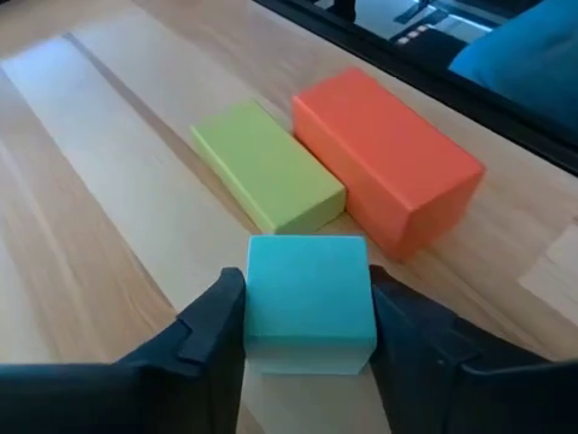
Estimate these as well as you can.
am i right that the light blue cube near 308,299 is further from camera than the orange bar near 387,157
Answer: no
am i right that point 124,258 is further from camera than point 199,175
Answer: no
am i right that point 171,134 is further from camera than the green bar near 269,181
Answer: yes
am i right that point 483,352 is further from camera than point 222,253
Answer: no
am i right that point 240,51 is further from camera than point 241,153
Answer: yes
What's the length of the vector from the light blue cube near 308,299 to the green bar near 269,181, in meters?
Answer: 0.055 m
